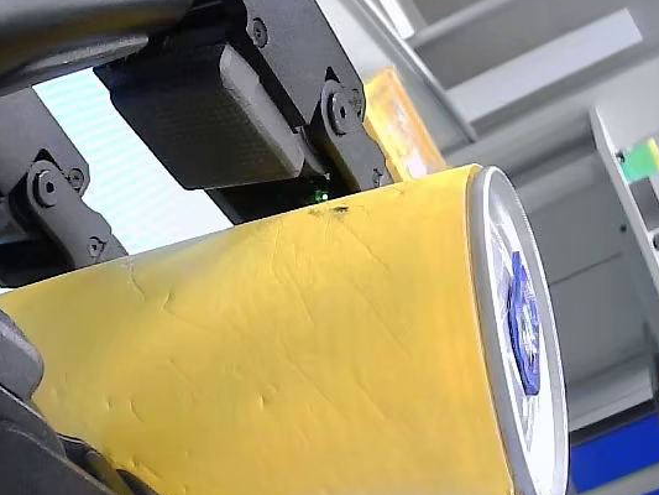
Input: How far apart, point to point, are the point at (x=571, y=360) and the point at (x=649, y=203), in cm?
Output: About 87.0 centimetres, straight-line.
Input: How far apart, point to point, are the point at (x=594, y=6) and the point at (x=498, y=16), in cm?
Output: About 30.2 centimetres, straight-line.
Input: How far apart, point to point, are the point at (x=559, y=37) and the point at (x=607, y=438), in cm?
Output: About 119.7 centimetres, straight-line.
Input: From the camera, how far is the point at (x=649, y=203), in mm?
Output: 1482 millimetres.
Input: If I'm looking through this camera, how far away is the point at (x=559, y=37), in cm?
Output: Depth: 235.2 centimetres.
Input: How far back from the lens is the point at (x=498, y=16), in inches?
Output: Roughly 91.0 inches.
